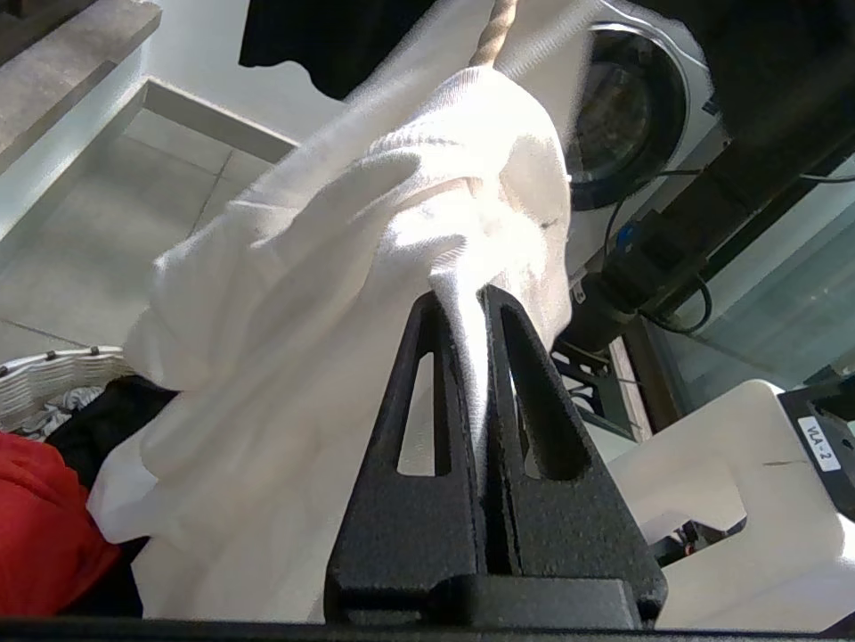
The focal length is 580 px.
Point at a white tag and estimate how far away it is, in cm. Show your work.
Pixel: (810, 426)
Edges: (804, 417), (832, 470)
Size in the image = √((832 - 804)² + (470 - 417)²) = 60 px
Physical size ≈ 3.7 cm
Depth = focal length · physical size / size in the image = 580 · 3.7 / 60 = 35.8 cm
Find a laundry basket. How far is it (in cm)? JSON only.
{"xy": [6, 393], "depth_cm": 54.7}
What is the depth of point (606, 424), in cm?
66.9
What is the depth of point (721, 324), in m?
1.627
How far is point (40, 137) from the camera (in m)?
0.945
